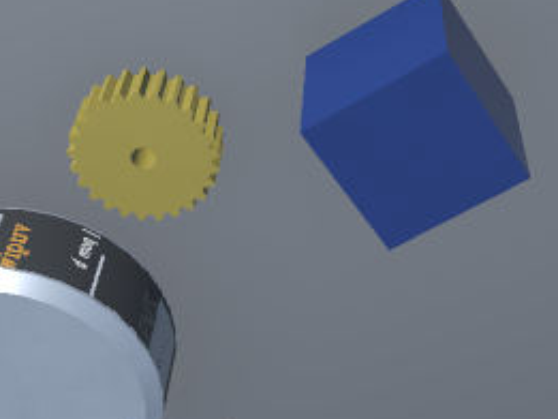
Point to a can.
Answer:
(7, 358)

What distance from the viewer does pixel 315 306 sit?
351mm

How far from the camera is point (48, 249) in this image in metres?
0.321

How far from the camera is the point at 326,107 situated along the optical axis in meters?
0.277

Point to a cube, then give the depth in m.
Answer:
(411,118), 0.272 m

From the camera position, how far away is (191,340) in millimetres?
360

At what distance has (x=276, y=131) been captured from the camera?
1.050 ft

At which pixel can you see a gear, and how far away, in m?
(146,144), 0.309 m
